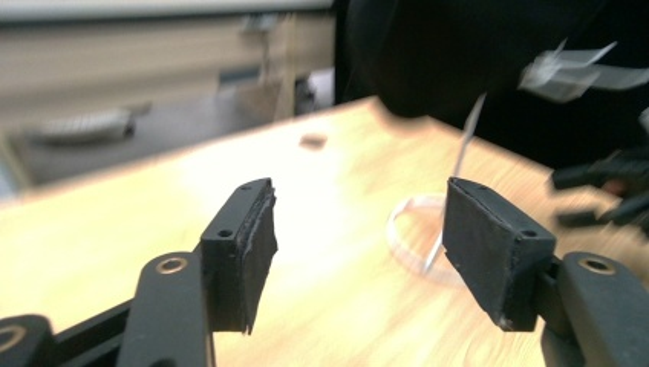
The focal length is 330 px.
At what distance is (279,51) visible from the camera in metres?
1.555

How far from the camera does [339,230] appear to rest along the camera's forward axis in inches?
15.76

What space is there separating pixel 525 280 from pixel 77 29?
1167 millimetres

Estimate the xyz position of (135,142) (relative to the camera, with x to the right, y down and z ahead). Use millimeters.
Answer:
(-950, -205, 1658)

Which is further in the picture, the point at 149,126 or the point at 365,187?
the point at 149,126

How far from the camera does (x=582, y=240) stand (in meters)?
0.403

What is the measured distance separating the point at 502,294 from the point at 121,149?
1.853 meters

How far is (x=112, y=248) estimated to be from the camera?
354 millimetres

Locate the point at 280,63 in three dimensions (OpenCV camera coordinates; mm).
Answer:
(-212, -580, 1598)

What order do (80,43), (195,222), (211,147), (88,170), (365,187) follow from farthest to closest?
1. (88,170)
2. (80,43)
3. (211,147)
4. (365,187)
5. (195,222)

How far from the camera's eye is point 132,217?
1.300 ft

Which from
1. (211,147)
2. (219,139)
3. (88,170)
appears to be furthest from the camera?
(219,139)

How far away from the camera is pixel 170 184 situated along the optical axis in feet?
1.500

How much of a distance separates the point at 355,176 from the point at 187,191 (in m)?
0.239

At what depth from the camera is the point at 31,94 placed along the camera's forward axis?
1.067 metres

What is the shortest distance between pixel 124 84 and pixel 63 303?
115.8 centimetres

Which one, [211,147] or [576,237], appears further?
[211,147]

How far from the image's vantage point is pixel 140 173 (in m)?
0.474

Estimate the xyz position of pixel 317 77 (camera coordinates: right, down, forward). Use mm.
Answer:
(-49, -724, 2254)

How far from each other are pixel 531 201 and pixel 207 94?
1331 millimetres

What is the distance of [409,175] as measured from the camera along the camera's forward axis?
511mm

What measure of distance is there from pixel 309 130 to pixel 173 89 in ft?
3.194

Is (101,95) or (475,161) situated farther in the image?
(101,95)
